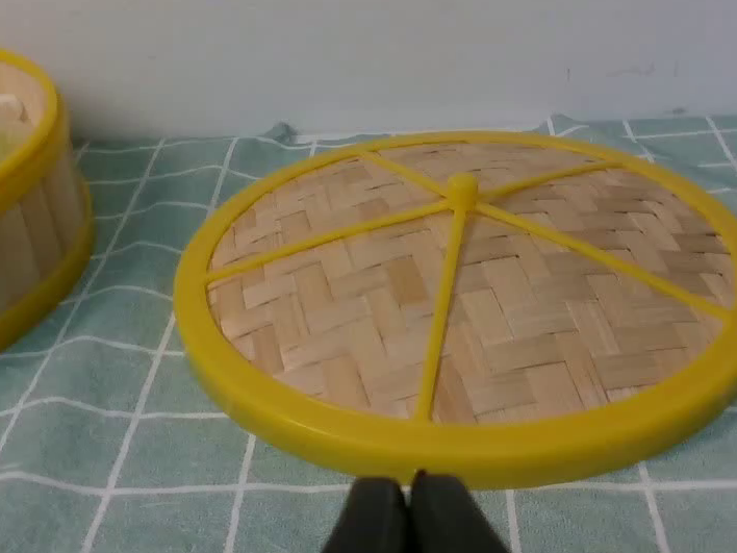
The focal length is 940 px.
Guess how far pixel (214,236) is from the lens.

Around 0.438 m.

How far into the scene is pixel (152,228), counting from the camera?

Around 0.485 m.

Tell me how far into the scene pixel (620,300) sits, measured from the camera.

Around 0.376 m.

